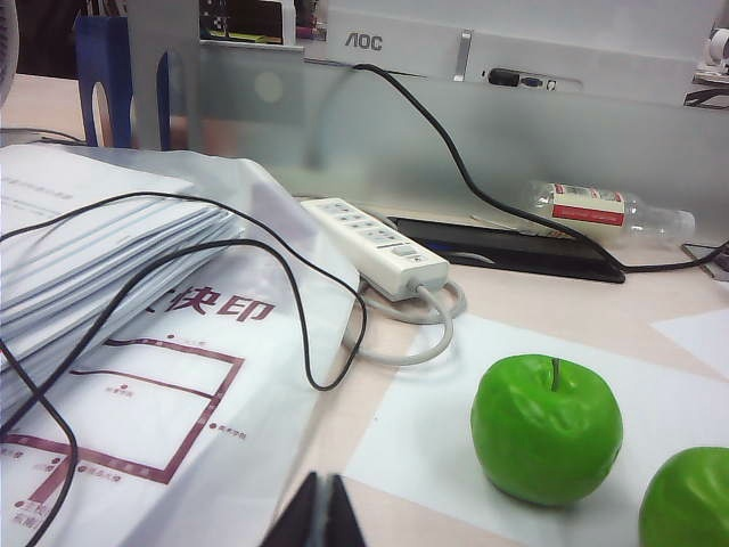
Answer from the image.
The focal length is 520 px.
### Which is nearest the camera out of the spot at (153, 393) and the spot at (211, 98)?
I'd say the spot at (153, 393).

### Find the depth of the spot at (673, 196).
The camera is 0.653 meters from the spot at (673, 196).

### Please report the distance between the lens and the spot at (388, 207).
That's 0.689 meters.

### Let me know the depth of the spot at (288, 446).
The spot at (288, 446) sits about 0.297 meters away.

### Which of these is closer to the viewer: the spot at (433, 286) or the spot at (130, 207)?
The closer one is the spot at (130, 207).

